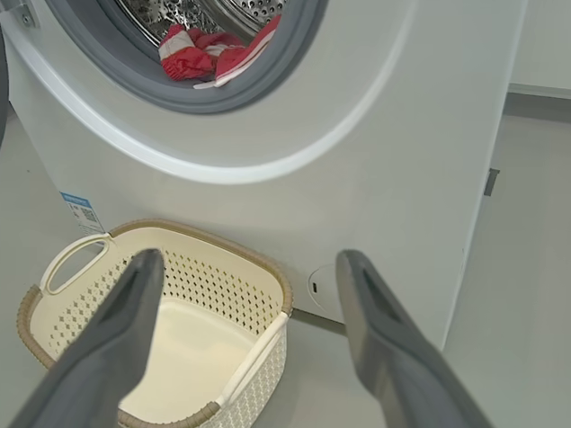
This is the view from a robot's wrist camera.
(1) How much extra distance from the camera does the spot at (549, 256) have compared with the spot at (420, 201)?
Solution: 24.5 centimetres
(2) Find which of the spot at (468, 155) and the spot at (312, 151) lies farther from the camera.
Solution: the spot at (312, 151)
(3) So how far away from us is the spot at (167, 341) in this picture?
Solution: 57.1 centimetres
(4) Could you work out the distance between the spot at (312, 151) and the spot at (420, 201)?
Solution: 10.8 centimetres
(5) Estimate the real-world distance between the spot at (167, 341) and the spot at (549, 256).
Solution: 54.7 centimetres
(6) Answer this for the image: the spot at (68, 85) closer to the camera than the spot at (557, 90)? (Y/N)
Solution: Y
